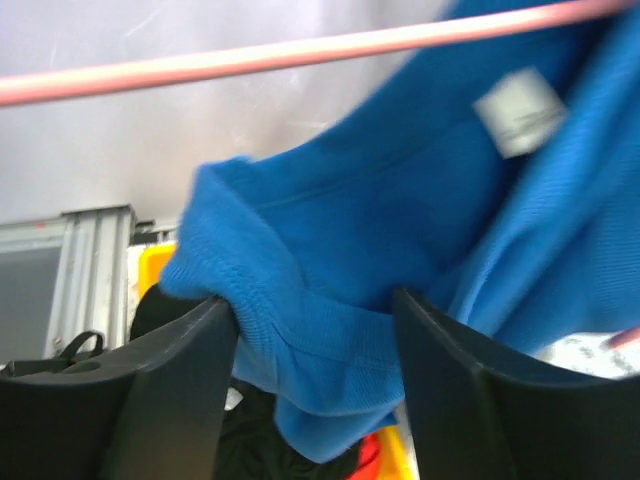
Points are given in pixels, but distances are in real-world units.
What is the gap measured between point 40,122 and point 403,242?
49.7 cm

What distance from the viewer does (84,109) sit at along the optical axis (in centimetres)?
45.6

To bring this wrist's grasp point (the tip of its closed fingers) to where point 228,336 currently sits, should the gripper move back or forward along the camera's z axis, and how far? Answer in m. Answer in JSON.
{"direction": "back", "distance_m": 0.022}

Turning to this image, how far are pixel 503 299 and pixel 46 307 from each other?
562 mm

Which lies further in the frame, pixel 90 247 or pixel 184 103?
pixel 90 247

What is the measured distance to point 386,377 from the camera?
148 mm

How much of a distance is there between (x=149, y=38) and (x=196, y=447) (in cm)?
44.0

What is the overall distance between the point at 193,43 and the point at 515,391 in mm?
471

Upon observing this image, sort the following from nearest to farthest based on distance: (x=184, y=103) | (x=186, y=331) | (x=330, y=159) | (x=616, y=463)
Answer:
1. (x=616, y=463)
2. (x=186, y=331)
3. (x=330, y=159)
4. (x=184, y=103)

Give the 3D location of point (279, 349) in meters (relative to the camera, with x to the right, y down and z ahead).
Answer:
(-0.015, 0.038, 0.141)

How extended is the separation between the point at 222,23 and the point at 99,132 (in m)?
0.21

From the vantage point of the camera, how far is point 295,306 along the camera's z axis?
14.6 cm

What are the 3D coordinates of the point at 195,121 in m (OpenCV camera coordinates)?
(-0.161, -0.159, 0.505)

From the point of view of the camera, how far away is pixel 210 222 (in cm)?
13.5

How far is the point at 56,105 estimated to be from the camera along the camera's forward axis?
445 mm

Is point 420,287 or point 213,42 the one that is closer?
point 420,287

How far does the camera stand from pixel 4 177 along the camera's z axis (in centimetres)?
50.6

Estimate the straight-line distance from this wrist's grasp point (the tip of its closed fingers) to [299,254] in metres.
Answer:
0.02

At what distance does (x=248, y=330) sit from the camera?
0.14 meters

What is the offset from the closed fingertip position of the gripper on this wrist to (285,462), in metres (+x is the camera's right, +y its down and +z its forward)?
(-0.030, 0.177, 0.201)

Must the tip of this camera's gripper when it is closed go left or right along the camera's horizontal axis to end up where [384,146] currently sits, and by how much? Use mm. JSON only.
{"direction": "right", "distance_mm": 23}

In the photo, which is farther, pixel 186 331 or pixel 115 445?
pixel 186 331

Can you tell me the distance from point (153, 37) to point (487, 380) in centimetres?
47.0

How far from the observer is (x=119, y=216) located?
23.46 inches

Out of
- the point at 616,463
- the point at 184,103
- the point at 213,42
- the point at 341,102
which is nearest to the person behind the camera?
the point at 616,463

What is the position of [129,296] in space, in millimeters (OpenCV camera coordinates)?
(-256, 70, 523)

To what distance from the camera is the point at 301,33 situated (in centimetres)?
44.1
